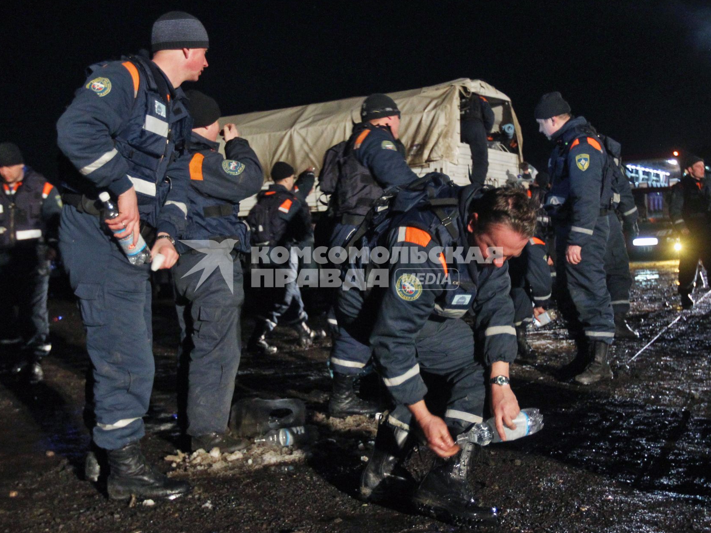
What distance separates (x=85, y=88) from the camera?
260 cm

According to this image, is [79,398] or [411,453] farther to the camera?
[79,398]

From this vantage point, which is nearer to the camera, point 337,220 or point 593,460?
point 593,460

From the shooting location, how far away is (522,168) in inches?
485

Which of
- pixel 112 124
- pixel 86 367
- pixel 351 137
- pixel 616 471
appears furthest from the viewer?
pixel 86 367

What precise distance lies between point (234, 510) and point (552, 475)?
149 cm

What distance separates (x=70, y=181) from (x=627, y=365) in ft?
14.8

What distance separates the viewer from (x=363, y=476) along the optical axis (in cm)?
277

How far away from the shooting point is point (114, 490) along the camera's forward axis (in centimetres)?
280

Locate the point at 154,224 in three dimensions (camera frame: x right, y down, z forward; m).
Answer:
(-0.97, -0.20, 3.05)

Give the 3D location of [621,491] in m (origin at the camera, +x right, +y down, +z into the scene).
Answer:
(1.18, 1.00, 2.85)

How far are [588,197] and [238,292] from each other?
2946 millimetres

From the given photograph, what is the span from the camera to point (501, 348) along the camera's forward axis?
8.80 ft

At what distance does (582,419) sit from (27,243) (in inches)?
188

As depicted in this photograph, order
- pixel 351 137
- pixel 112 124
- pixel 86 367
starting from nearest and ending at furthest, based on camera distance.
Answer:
pixel 112 124
pixel 351 137
pixel 86 367

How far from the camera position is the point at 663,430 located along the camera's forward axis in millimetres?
3693

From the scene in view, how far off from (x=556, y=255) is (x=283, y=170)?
3.22 metres

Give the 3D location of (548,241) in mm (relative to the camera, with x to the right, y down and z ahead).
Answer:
(3167, -412, 10452)

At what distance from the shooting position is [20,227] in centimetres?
551

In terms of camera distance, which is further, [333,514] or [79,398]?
[79,398]

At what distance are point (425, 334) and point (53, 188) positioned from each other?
4.34m

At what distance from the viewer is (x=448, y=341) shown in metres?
2.77

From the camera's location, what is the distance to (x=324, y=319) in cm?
902
